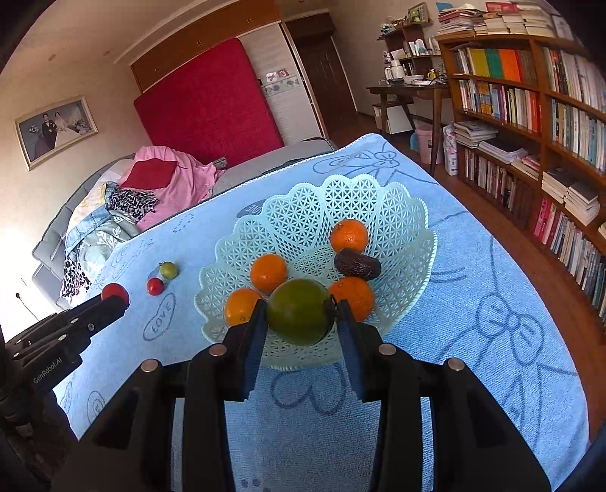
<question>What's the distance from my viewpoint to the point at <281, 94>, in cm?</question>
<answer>approx. 270.5 cm</answer>
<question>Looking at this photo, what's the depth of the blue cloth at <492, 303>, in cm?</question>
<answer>approx. 14.0 cm</answer>
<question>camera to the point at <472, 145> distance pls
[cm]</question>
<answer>approx. 110.0 cm</answer>
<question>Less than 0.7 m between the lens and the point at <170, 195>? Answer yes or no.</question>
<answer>no</answer>
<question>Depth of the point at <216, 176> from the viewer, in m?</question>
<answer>approx. 2.058 m</answer>
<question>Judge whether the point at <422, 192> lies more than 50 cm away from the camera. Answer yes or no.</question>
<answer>no</answer>
